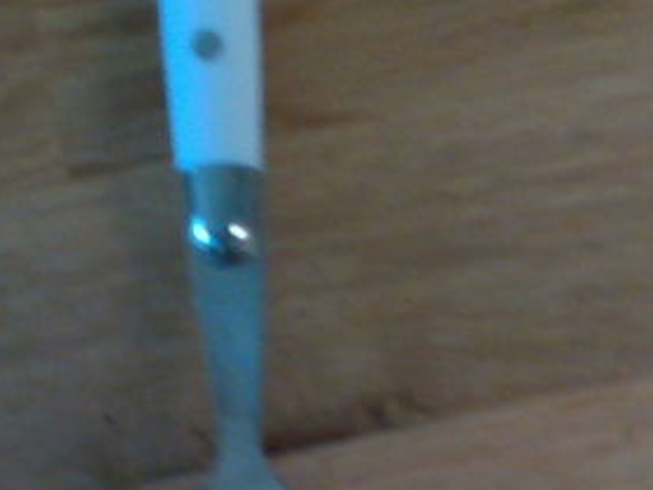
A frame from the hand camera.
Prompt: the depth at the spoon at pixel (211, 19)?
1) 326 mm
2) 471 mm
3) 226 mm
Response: 3

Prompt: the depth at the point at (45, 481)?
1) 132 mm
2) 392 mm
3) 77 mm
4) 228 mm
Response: 4

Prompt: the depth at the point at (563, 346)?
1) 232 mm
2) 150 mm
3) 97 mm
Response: 1

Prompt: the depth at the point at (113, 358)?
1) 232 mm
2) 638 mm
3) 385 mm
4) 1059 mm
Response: 1

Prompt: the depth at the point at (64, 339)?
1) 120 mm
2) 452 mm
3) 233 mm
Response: 3

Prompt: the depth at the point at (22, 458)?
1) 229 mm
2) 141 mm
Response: 1

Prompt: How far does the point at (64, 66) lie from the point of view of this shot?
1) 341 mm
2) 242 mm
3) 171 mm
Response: 2

